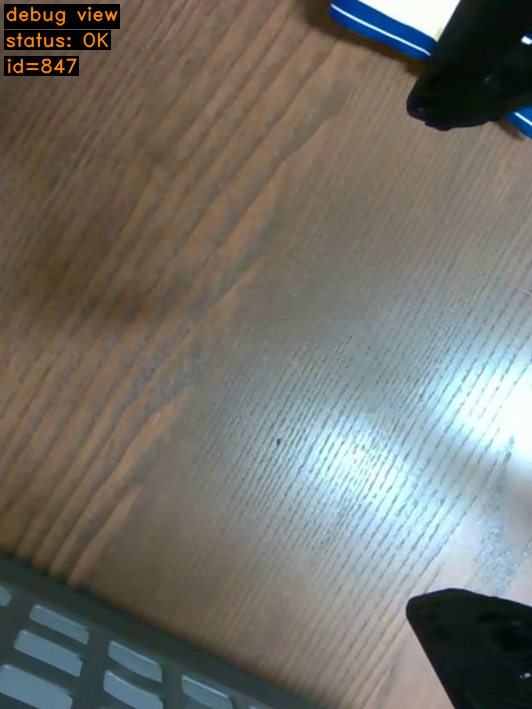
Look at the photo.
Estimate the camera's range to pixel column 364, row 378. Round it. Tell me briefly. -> 11 inches or so.
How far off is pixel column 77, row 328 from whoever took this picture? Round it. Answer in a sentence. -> The depth is 10 inches.
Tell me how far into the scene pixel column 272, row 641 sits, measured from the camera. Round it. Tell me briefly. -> 10 inches, roughly.
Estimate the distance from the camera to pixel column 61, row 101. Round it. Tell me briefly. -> Maybe 9 inches.
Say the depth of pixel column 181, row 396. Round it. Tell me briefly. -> About 10 inches from the camera.
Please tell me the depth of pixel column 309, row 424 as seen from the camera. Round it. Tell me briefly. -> Around 10 inches.
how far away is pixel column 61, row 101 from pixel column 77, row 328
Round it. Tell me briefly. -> 4 inches or so.
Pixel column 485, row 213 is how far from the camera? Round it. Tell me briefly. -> Estimated at 11 inches.
